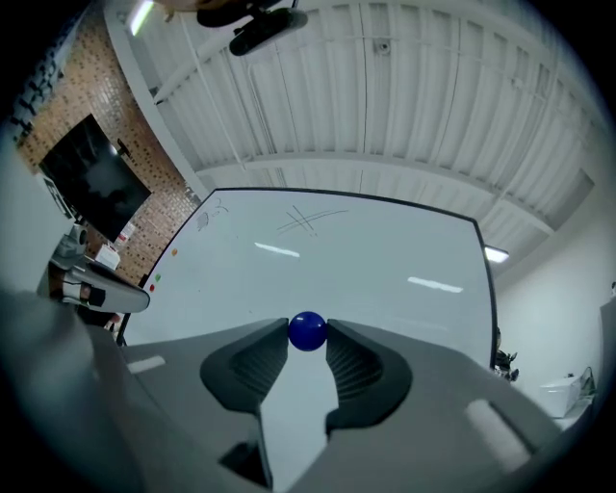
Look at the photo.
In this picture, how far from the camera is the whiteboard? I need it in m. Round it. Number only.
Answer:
0.41
